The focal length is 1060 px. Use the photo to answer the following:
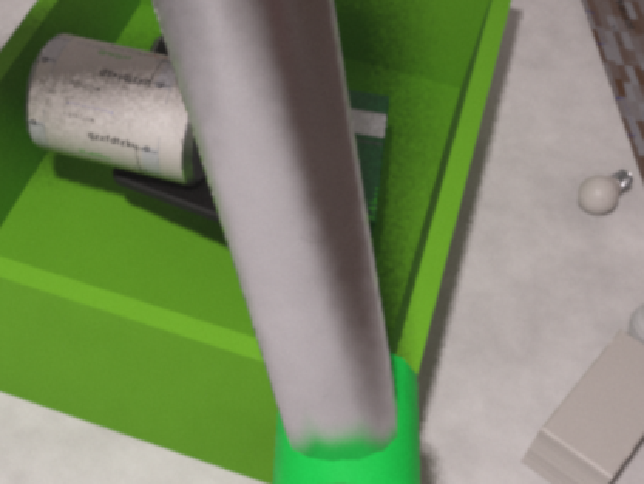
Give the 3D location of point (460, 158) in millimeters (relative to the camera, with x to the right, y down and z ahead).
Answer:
(82, -50, 651)

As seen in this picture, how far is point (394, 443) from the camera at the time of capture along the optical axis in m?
0.402

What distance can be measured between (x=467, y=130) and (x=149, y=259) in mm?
225

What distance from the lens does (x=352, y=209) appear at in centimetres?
30.6

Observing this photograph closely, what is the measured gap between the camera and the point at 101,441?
625 mm

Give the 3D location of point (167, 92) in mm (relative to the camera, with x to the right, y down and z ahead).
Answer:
(-90, -88, 615)

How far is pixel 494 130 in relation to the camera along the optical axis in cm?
85.2

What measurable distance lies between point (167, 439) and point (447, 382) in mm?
185

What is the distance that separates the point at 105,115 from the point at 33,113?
48 mm

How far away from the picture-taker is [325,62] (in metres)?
0.264

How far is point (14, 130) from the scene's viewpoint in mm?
687

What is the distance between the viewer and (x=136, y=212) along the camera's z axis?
0.740 m

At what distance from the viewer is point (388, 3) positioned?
0.832 m
